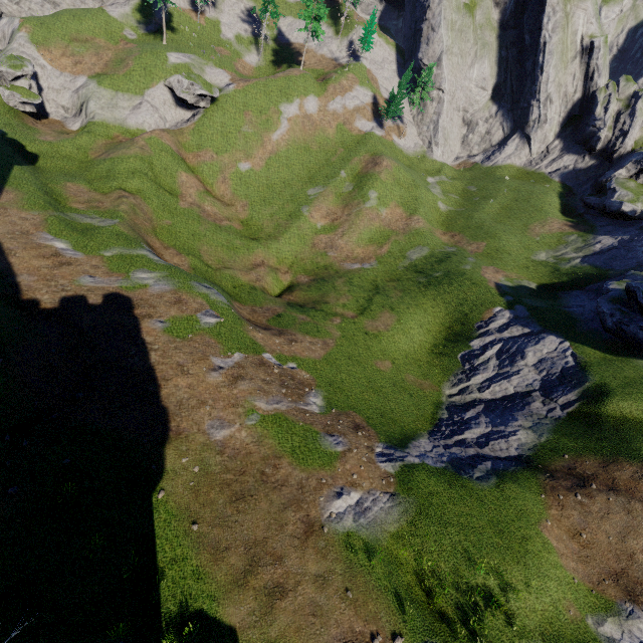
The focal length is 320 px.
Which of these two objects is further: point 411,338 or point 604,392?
point 411,338

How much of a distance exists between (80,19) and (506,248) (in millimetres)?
72575

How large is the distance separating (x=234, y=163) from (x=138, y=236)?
23888 mm

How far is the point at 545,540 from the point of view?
1711 centimetres

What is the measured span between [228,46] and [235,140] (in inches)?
930

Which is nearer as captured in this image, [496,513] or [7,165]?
[496,513]

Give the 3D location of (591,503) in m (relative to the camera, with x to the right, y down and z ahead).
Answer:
(15.89, 10.74, 18.94)

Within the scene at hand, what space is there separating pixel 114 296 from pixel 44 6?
62.1 m

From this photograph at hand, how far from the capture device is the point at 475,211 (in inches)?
2116

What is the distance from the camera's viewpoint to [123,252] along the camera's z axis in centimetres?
2795

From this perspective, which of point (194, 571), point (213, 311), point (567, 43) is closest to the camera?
point (194, 571)

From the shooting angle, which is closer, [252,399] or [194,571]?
[194,571]

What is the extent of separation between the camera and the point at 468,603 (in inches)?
585

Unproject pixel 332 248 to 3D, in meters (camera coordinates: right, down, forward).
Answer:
(1.51, -10.44, 46.09)

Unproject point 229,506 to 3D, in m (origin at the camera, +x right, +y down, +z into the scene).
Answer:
(-4.36, 8.80, 15.26)

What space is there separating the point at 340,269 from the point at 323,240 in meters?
6.24

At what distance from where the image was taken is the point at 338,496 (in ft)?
55.8

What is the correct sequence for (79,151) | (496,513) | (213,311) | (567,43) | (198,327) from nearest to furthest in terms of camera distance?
1. (496,513)
2. (198,327)
3. (213,311)
4. (79,151)
5. (567,43)

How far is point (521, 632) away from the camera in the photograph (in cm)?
1424

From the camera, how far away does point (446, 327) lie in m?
36.9

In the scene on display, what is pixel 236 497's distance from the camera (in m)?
15.7

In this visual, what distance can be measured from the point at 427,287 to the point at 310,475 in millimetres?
29669

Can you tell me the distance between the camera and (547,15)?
55.5 m
